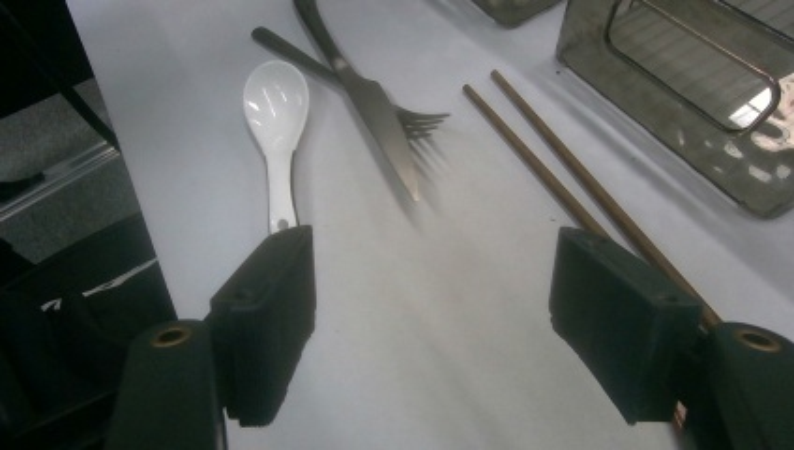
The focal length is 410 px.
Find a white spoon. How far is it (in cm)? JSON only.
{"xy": [276, 90], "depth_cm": 25.7}
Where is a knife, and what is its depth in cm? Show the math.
Position in the image: (366, 90)
Edge pixels: (352, 102), (379, 85)
Apparent size = √((379 − 352)² + (102 − 85)²) = 32 px
True size ≈ 2.0 cm
Depth = focal length × true size / apparent size = 410 × 2.0 / 32 = 25.6 cm
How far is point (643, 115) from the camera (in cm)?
21.8
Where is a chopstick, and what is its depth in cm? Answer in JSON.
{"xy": [626, 225], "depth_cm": 19.9}
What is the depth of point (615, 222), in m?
0.203
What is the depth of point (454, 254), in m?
0.208
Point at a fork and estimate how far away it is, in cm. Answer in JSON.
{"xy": [420, 122], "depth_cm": 24.6}
